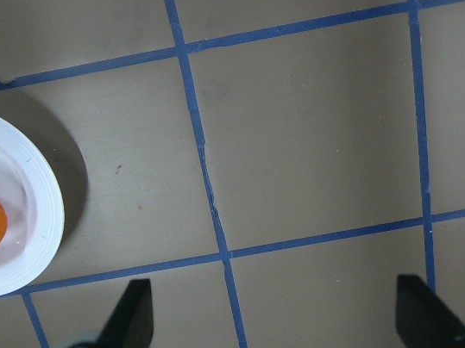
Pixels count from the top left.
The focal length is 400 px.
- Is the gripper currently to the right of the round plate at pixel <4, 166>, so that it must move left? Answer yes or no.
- yes
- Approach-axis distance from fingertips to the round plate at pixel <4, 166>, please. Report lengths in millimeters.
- 269 millimeters from the fingertips.
